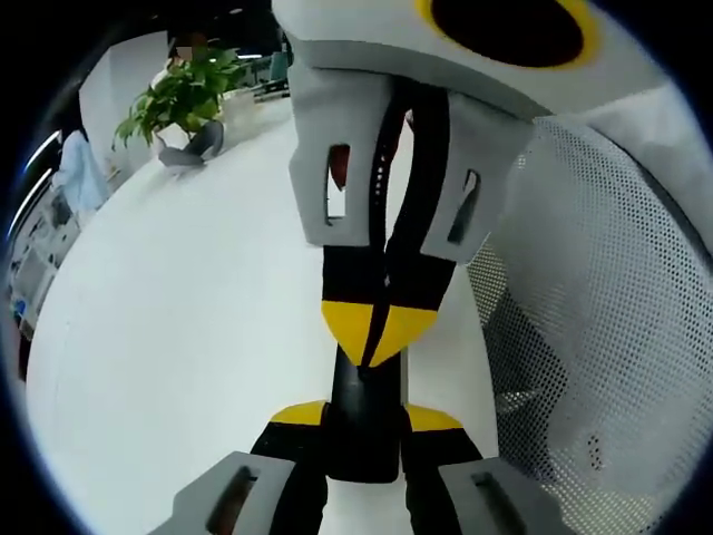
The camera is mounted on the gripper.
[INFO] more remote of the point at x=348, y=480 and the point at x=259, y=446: the point at x=348, y=480
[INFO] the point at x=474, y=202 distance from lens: 8 centimetres
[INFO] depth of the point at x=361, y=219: 8 centimetres
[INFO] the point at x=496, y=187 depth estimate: 7 centimetres
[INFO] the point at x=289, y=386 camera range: 13 centimetres
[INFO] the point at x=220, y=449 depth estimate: 10 centimetres
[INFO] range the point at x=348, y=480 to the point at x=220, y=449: 9 centimetres
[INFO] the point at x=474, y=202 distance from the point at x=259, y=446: 12 centimetres
